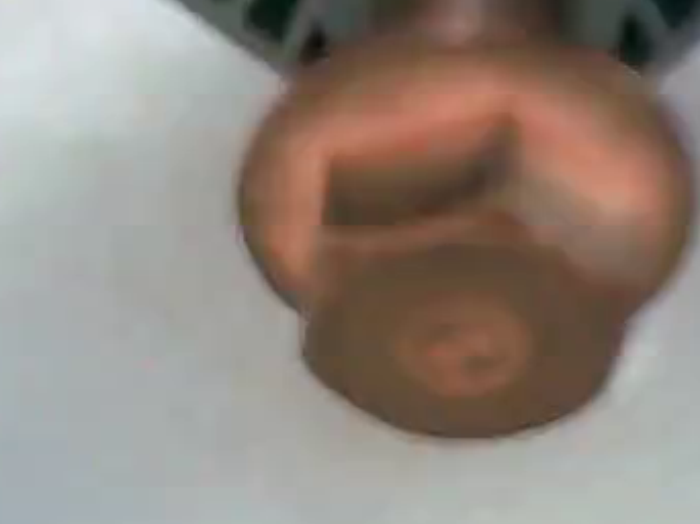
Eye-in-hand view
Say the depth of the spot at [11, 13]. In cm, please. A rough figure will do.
Roughly 10cm.
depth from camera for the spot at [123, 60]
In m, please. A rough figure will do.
Roughly 0.10m.
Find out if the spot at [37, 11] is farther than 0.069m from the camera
Yes.
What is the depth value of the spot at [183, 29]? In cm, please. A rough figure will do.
Roughly 10cm.
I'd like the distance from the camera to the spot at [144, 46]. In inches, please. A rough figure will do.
Roughly 4in.
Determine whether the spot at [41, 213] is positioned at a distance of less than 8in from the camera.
Yes.
